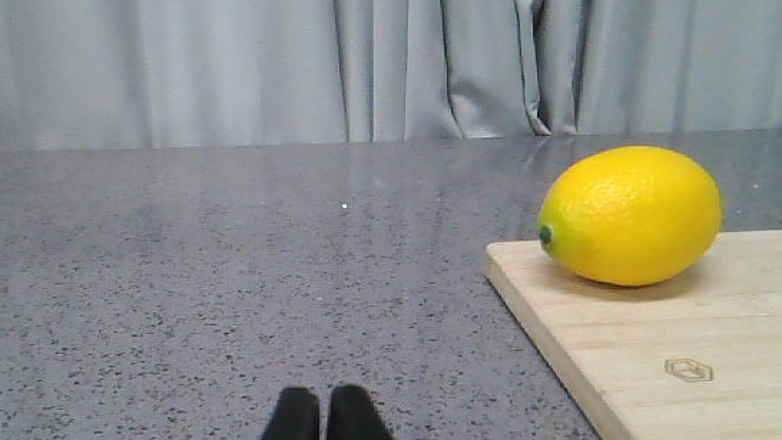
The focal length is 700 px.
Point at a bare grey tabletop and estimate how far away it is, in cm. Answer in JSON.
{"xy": [152, 294], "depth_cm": 38.8}
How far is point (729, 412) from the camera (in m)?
0.246
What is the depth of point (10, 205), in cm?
53.7
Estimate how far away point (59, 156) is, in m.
0.670
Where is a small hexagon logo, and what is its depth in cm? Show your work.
Pixel: (689, 370)
Endpoints: (665, 369), (712, 369)
Apparent size = 712 - 665 = 47 px
Real size ≈ 1.8 cm
Distance from the camera = focal length × real size / apparent size = 700 × 1.8 / 47 = 26.8 cm
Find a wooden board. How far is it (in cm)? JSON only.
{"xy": [648, 351], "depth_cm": 28.5}
